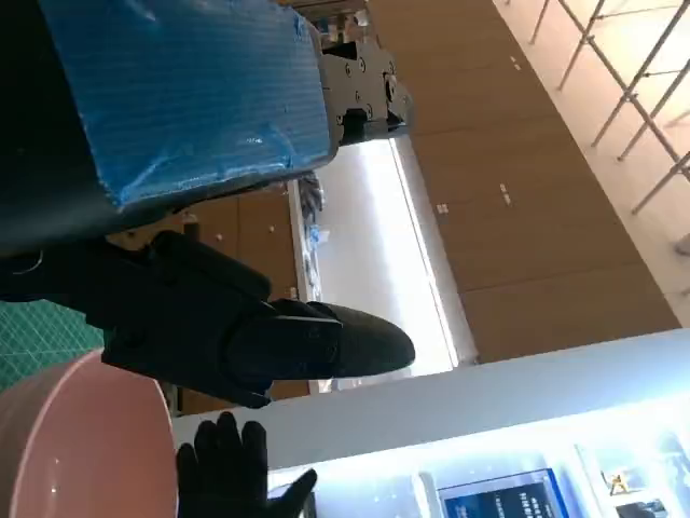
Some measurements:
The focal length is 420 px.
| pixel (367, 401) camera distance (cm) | 99 |
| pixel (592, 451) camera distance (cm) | 100 |
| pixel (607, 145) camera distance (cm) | 257 |
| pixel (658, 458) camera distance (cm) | 101 |
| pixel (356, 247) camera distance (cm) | 234 |
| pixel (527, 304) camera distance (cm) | 174 |
